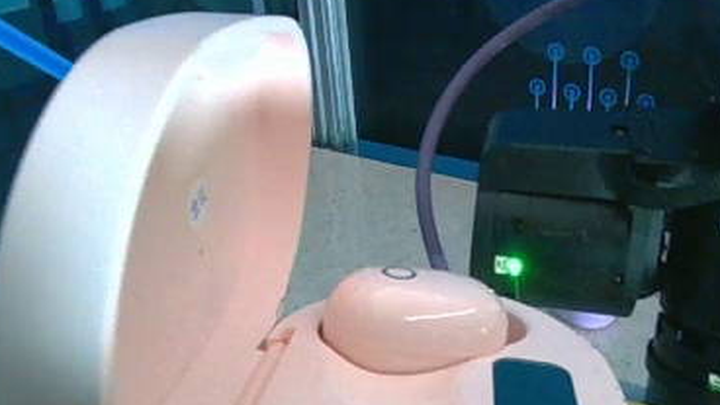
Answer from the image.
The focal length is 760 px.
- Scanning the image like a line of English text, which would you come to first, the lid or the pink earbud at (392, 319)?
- The lid
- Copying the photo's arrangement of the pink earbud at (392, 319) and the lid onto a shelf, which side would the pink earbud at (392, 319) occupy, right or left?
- Right
